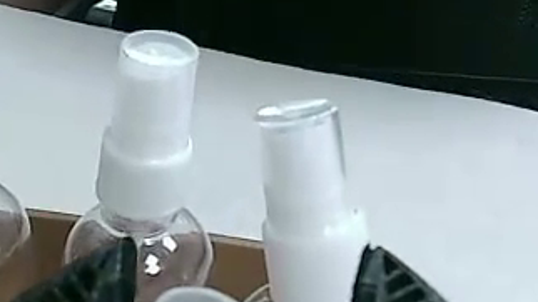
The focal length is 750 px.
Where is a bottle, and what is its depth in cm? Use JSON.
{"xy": [298, 140], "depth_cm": 13.1}
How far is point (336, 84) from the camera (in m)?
0.446
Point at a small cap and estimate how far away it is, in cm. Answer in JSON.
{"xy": [146, 151], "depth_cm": 17.0}
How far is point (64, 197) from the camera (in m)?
0.355
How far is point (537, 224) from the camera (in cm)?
35.8
